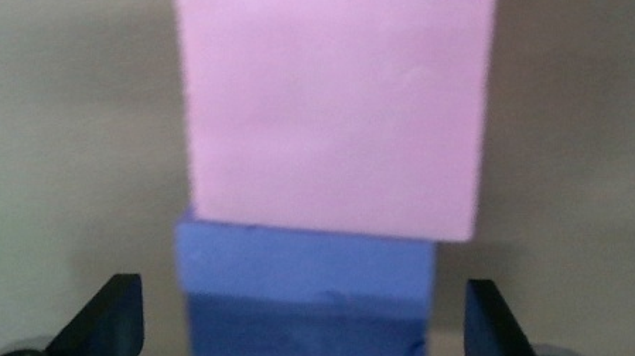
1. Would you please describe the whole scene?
A pink, square-looking block sits in the upper middle of the view, with a blue block just below it in the image. Two dark gripper fingers show at the bottom left and bottom right. The background is a plain, blurry grey-brown surface.
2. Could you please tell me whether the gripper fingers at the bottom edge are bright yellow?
No, they are dark, nearly black.
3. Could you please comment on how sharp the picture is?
The picture is rather soft and blurry, especially in the background.
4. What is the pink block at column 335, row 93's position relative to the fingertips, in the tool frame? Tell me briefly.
It needs 0.4 inches to the right, 2.7 inches up and 1.9 inches back.
